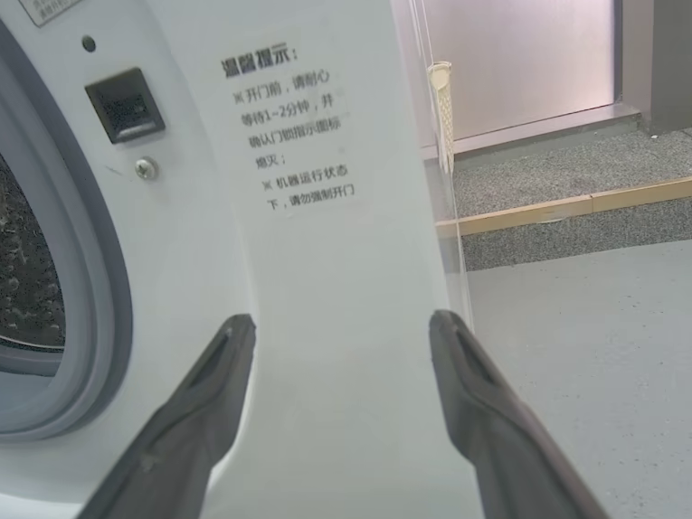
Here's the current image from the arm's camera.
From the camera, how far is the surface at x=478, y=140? about 106.1 cm
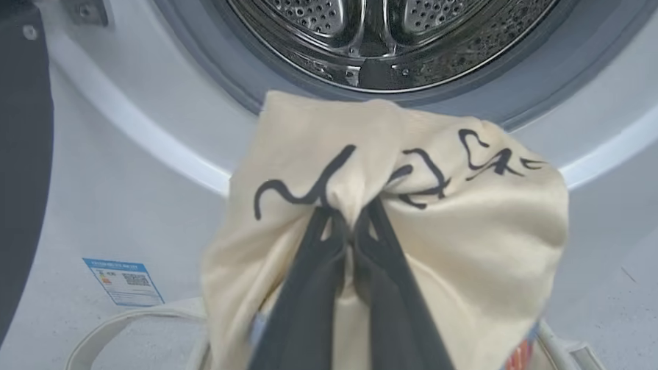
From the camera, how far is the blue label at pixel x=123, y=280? about 43.4 cm
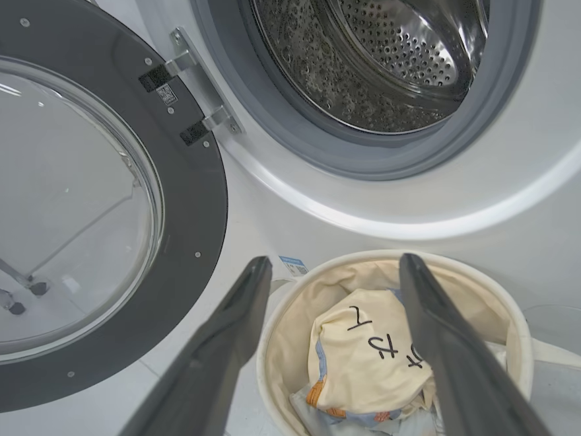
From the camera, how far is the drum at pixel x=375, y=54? about 64.8 cm
